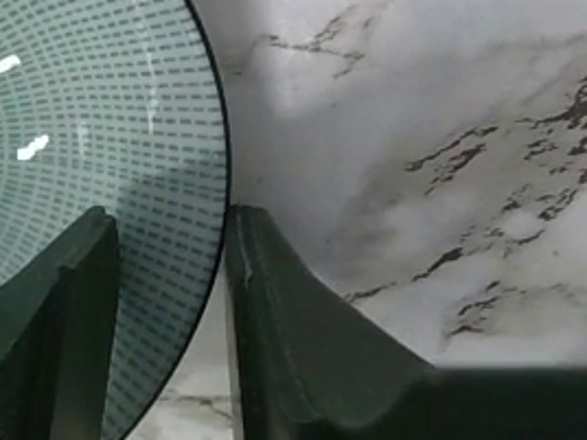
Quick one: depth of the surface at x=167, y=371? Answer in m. about 0.149 m
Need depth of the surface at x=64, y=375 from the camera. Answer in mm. about 98 mm
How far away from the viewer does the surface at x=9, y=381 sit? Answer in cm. about 7.8 cm
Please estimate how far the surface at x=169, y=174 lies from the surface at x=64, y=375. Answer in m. about 0.051 m
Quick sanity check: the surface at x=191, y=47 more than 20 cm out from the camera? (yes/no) no
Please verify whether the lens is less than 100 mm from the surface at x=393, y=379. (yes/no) yes
